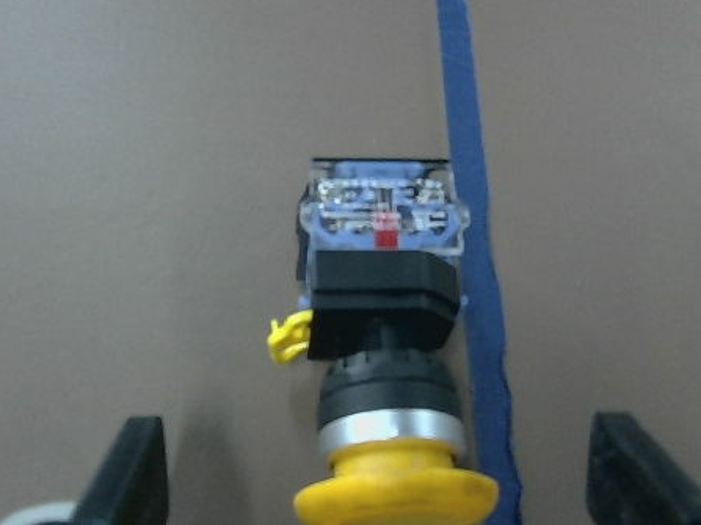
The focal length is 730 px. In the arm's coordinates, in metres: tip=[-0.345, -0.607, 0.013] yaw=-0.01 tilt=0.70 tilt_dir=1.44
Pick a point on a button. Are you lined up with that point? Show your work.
Button: pixel (380, 342)
Spot straight below the gripper: (375, 440)
Gap right in the picture ≈ -0.002 m
Gap up in the picture ≈ 0.014 m
Picture right, in the arm's axes = (cos(yaw), sin(yaw)) = (cos(-0.01), sin(-0.01)) = (1.000, -0.010)
Picture up, in the arm's axes = (-sin(yaw), cos(yaw)) = (0.010, 1.000)
Move = gap right × picture right + gap up × picture up = -0.002 × (1.000, -0.010) + 0.014 × (0.010, 1.000) = (-0.002, 0.014) m
Target = tip + move = (-0.345, -0.607) + (-0.002, 0.014) = (-0.347, -0.593) m
Length of the move = √((-0.002)² + 0.014²) = 0.014 m
Lined up (within 0.02 m)? 0.014 < 0.02, so yes
